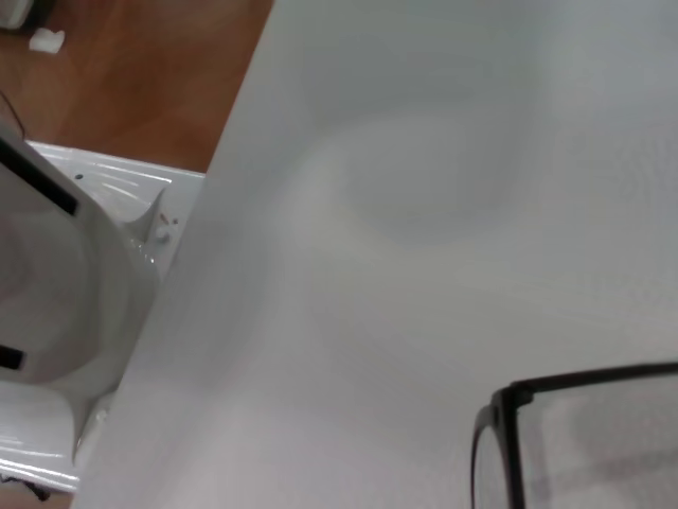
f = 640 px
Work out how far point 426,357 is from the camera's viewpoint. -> about 27 centimeters
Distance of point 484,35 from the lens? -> about 31 centimeters
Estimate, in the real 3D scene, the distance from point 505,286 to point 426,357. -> about 5 centimeters
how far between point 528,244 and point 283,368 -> about 12 centimeters
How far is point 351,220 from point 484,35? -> about 11 centimeters
